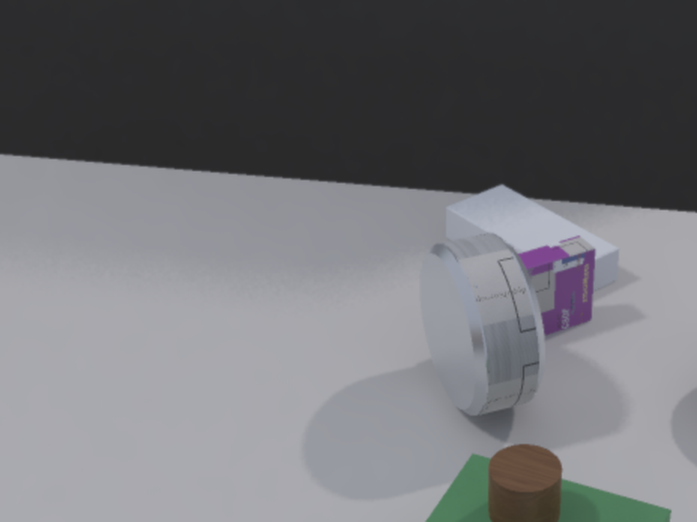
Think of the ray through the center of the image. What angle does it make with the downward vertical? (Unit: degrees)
59
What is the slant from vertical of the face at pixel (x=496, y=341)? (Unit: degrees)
24
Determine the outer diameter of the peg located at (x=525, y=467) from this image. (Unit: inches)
1
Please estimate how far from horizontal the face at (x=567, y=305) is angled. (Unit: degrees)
90
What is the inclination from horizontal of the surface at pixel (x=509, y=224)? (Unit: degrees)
0
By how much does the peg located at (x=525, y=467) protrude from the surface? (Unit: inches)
1
